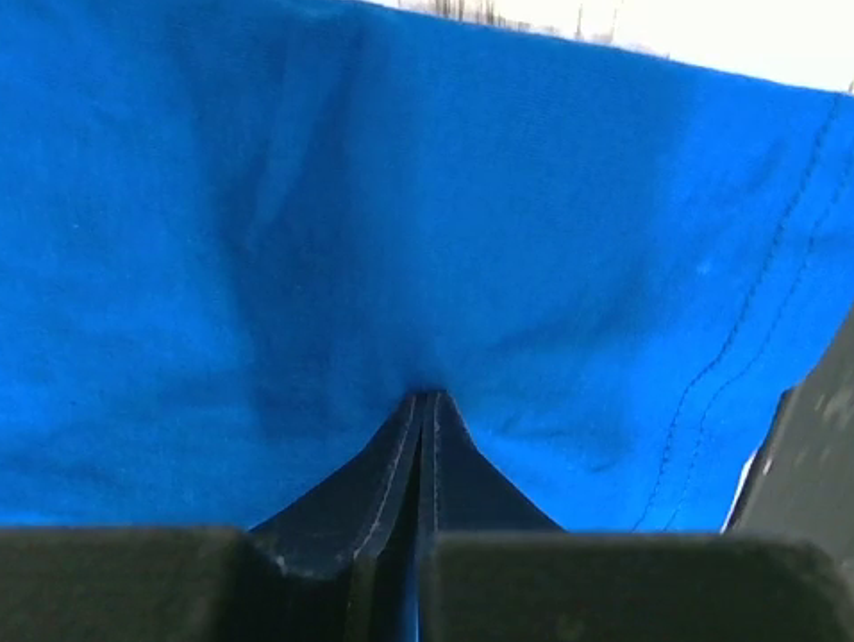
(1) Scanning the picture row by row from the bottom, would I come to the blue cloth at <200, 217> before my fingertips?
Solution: No.
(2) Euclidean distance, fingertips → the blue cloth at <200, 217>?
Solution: 0.059 meters.
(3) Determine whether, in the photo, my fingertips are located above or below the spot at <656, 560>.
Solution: Above.
